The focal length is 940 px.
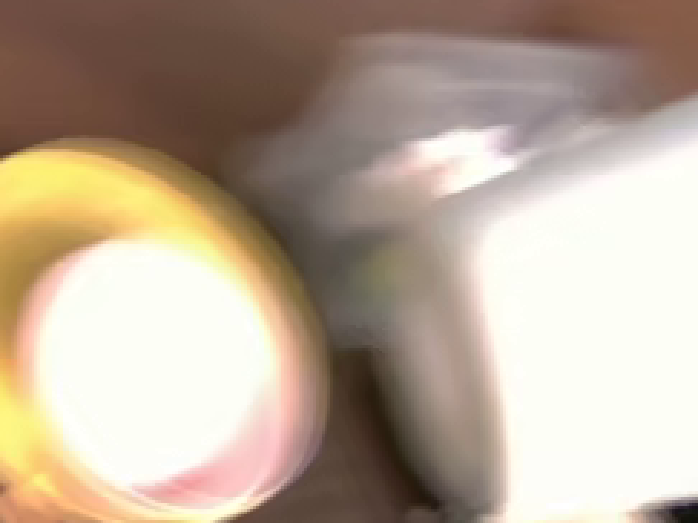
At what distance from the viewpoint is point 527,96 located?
0.699 metres

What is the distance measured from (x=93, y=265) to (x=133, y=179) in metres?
0.080

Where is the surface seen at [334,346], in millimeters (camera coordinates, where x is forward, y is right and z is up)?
(507, -9, -46)

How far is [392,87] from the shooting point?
22.14 inches

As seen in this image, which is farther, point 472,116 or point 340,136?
point 472,116

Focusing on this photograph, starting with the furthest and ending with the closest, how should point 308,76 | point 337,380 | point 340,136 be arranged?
point 308,76 → point 340,136 → point 337,380

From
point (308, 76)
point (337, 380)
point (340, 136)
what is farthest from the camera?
point (308, 76)

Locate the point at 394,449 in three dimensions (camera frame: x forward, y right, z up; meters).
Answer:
(0.495, 0.022, -0.098)

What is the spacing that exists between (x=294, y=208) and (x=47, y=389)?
22.0 centimetres

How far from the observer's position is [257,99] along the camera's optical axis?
23.53 inches

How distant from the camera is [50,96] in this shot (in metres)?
0.473

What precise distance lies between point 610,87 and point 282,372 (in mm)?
431

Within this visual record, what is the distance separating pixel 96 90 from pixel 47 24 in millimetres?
48

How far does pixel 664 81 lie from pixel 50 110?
0.719 meters

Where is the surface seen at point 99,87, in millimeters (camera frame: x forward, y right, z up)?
(502, -137, 96)

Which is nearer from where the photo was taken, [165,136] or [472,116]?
[165,136]

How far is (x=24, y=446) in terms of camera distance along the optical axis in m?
0.333

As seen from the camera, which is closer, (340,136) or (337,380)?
(337,380)

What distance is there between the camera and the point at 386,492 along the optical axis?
18.64 inches

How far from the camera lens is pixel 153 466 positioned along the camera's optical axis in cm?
36.7

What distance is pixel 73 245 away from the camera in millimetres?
425

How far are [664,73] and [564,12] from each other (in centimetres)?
12.1

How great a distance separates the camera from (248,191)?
531 mm
